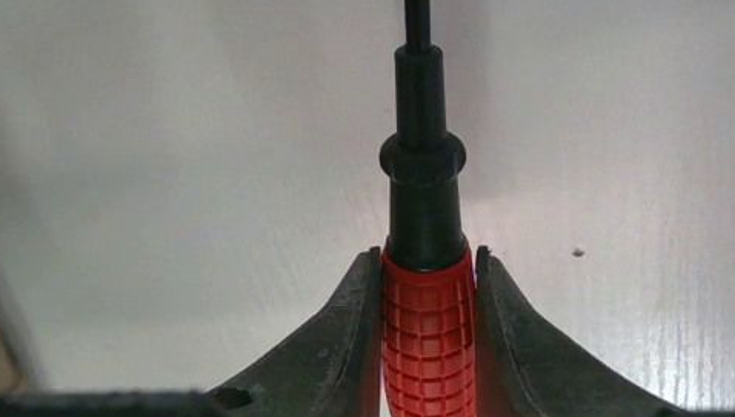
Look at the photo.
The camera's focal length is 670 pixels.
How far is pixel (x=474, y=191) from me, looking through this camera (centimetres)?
Looks like 19.4 cm.
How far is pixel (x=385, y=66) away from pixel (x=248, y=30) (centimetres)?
Roughly 3.9 cm.
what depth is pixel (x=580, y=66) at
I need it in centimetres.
Roughly 16.9 cm.
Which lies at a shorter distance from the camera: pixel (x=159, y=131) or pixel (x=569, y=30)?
Pixel (x=569, y=30) is nearer the lens.
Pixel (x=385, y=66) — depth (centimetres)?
Estimated at 18.1 cm.
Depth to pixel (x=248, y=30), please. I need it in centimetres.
That's 18.4 cm.
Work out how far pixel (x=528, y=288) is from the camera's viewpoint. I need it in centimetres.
Around 20.7 cm.
